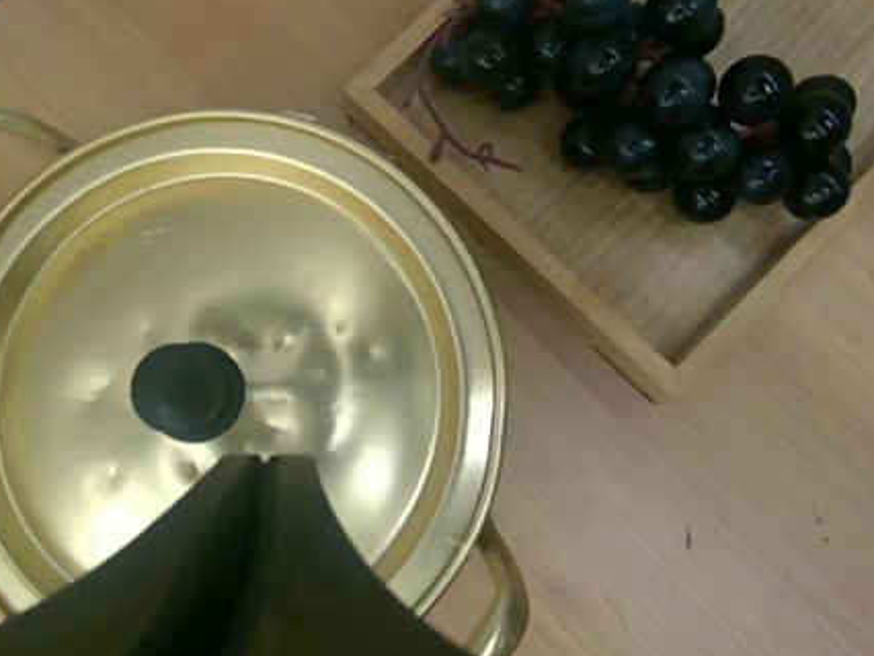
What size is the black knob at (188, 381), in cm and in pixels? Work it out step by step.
Real span ≈ 2.6 cm
Edges: (188, 343), (188, 441)
Apparent span = 441 - 343 = 98 px
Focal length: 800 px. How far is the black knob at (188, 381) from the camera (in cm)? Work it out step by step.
Depth = focal length · real span / apparent span = 800 · 2.6 / 98 = 21.2 cm
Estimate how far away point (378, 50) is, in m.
0.322
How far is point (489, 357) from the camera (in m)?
0.222
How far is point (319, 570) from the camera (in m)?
0.081
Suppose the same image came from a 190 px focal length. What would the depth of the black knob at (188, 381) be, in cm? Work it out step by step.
Depth = focal length · real span / apparent span = 190 · 2.6 / 98 = 5.0 cm
